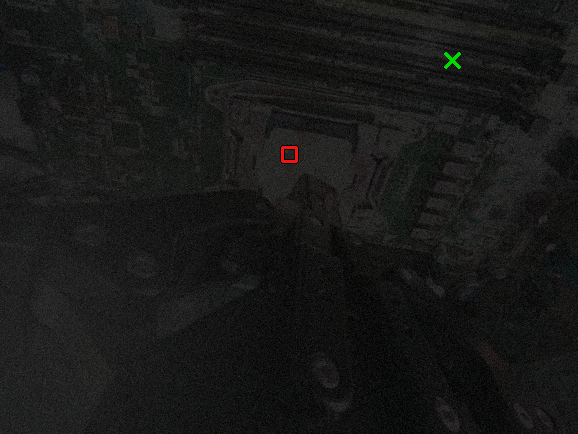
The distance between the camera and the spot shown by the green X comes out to 14.5 centimeters.
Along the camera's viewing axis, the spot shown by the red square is 17.2 centimeters out.
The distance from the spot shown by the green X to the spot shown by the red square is 7.9 centimeters.
